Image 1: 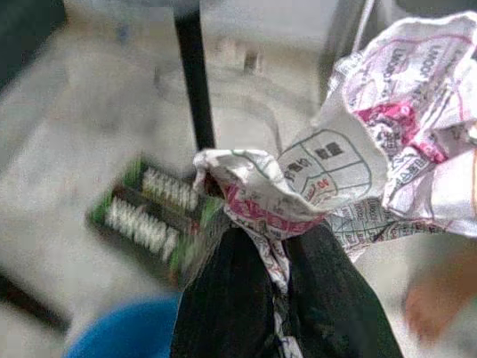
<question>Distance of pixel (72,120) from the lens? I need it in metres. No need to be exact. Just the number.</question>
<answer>0.96</answer>
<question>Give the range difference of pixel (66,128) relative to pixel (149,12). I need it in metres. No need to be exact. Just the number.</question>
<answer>0.58</answer>
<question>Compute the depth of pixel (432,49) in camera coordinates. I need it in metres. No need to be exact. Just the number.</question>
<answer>0.06</answer>
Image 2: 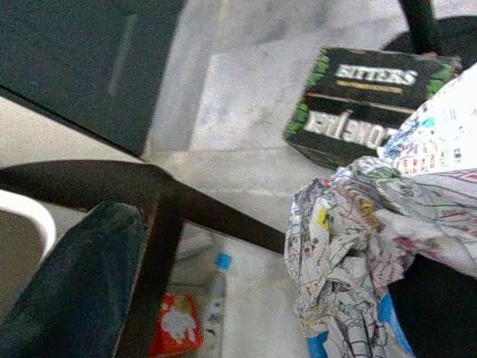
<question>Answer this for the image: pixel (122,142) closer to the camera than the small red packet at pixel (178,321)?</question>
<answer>nope</answer>
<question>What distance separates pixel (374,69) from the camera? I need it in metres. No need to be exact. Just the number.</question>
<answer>0.57</answer>
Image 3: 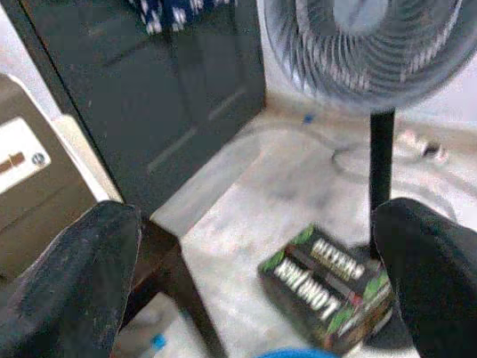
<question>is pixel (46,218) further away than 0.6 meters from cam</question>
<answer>nope</answer>
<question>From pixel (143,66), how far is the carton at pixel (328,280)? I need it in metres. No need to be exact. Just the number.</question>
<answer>0.72</answer>
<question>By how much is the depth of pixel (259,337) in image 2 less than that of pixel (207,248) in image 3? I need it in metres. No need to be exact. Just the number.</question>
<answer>0.33</answer>
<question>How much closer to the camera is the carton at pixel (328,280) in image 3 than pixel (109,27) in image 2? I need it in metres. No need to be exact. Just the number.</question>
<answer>0.16</answer>
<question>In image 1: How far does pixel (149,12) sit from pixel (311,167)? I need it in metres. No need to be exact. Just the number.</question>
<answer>0.36</answer>
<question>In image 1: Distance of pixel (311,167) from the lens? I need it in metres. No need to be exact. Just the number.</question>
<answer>0.07</answer>
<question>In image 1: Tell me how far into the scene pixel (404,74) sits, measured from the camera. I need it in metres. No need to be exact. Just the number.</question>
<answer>0.07</answer>
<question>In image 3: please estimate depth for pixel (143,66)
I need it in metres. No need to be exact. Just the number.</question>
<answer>0.99</answer>
